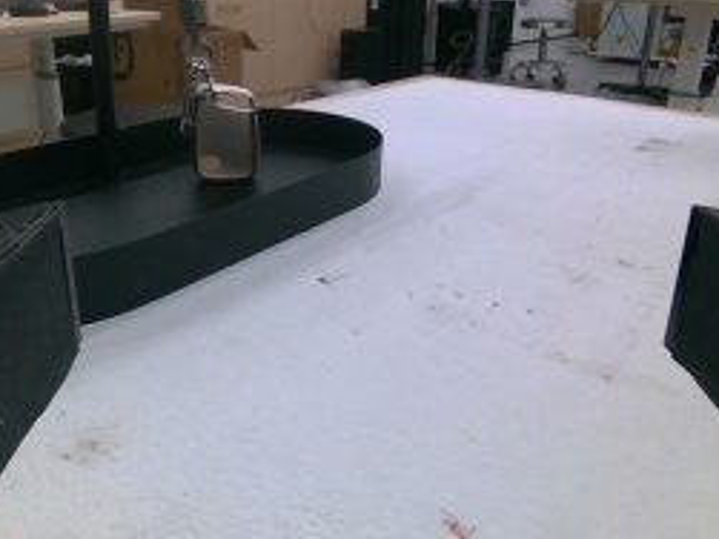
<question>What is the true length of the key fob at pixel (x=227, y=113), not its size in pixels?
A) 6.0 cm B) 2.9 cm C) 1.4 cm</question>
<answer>A)</answer>
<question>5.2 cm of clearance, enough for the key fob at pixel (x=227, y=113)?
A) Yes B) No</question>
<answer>A)</answer>
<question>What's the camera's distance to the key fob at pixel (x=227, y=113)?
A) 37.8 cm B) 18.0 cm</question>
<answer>A)</answer>
